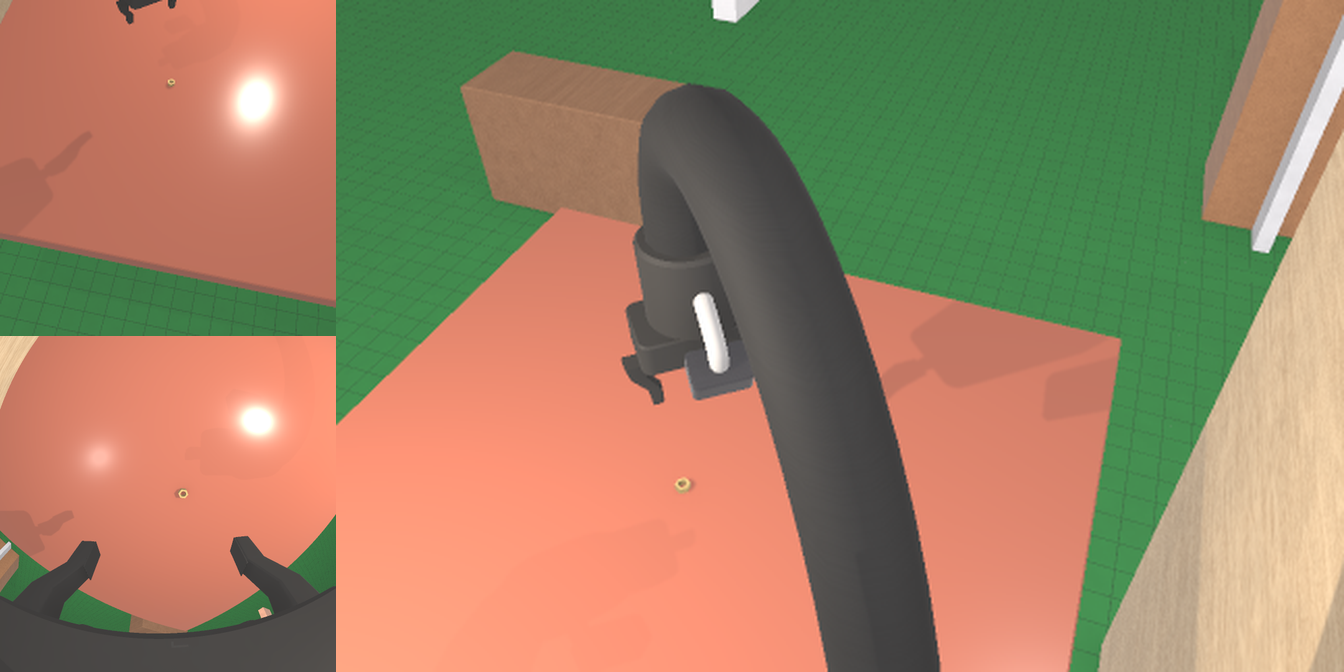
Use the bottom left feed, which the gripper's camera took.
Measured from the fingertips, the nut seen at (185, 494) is 168 millimetres away.
